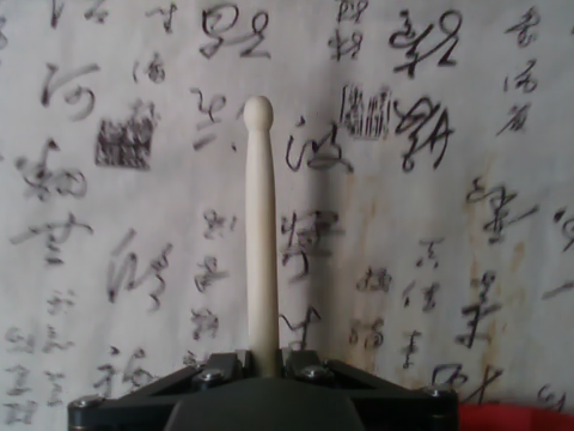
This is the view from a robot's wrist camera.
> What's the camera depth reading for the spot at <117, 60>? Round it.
31 centimetres
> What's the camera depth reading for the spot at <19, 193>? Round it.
31 centimetres
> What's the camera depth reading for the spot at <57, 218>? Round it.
31 centimetres
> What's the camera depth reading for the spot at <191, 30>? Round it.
31 centimetres
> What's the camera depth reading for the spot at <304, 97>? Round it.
31 centimetres
